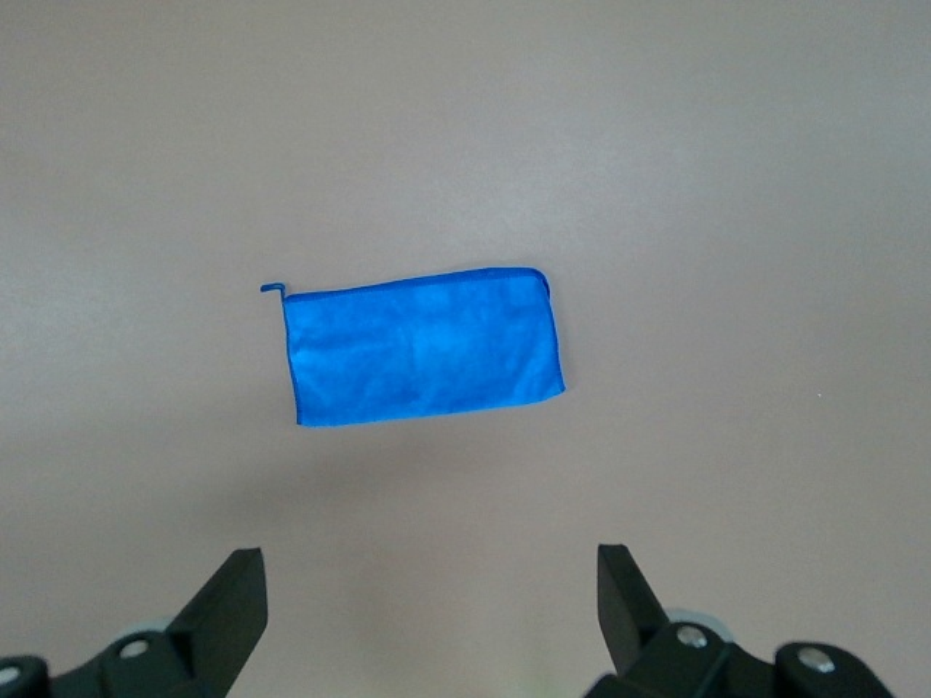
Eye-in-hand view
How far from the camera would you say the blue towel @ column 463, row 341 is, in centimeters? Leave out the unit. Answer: 62.5
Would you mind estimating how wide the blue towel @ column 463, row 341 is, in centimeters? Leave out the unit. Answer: 15.2
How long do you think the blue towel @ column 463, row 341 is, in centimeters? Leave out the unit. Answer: 29.4
